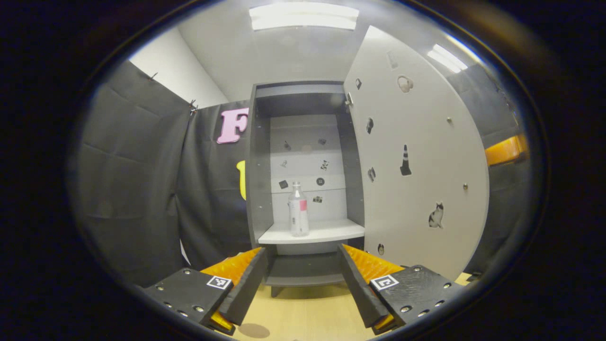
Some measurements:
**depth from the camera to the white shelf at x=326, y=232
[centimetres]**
50.4 centimetres or so.

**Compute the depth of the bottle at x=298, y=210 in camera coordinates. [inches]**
It's roughly 19.6 inches from the lens.

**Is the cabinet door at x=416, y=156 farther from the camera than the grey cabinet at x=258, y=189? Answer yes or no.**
No

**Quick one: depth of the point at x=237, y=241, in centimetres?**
Looks like 88.1 centimetres.

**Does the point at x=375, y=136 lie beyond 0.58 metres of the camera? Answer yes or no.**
No

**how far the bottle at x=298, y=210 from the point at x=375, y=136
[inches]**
Estimated: 14.0 inches.

